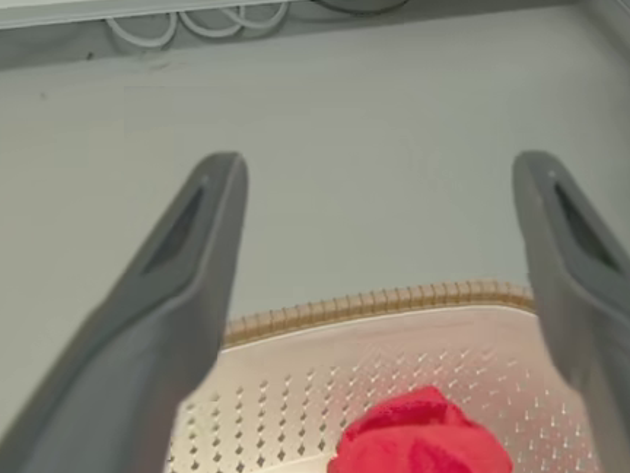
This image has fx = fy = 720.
How far apart, point to point, are the surface at (5, 171) and the surface at (490, 241)? Answer: ~395 millimetres
Which one is less deep in the scene, the surface at (255, 333) or the surface at (105, 333)? Answer: It's the surface at (105, 333).
Work out how far the surface at (5, 171) is from the camera's viewpoint. Answer: I'd estimate 595 millimetres.
Estimate how far from the lens the surface at (490, 241) is. Answer: The camera is 589 millimetres from the surface at (490, 241).
From where this photo was taken, how far away is the surface at (0, 165)? Answer: Its depth is about 599 millimetres.
Estimate the camera's range to the surface at (419, 333). Answer: The surface at (419, 333) sits about 393 millimetres away.
is the surface at (346, 463) further away than 150 millimetres from cam
Reply YES or NO. Answer: YES.
